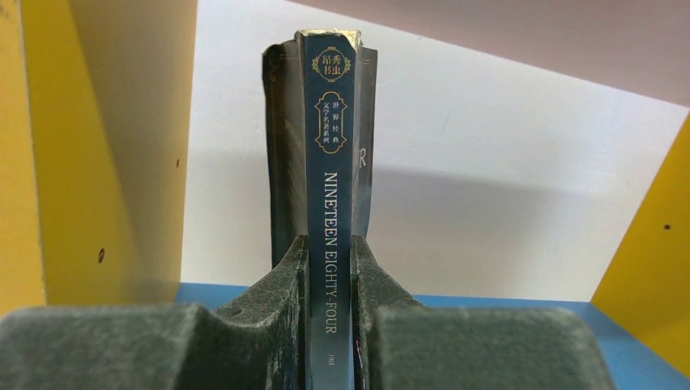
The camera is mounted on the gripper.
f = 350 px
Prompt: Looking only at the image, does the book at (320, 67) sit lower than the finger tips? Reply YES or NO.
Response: NO

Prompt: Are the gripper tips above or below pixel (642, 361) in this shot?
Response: above

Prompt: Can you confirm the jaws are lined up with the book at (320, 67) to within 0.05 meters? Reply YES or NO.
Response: NO

